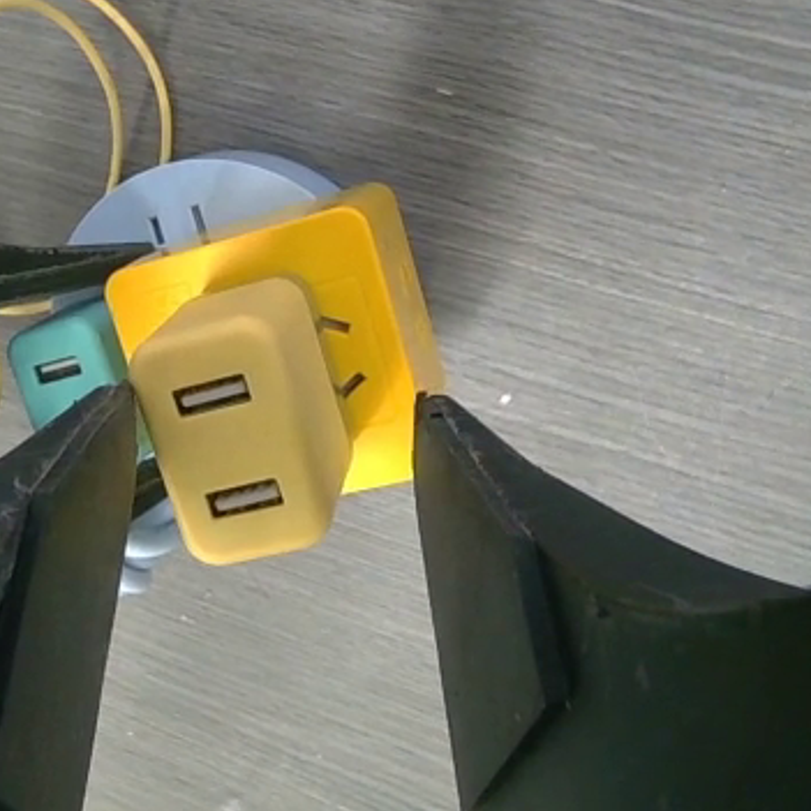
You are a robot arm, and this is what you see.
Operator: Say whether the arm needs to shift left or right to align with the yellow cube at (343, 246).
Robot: Right.
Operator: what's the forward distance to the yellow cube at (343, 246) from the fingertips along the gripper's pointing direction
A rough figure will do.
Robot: Around 4 cm.
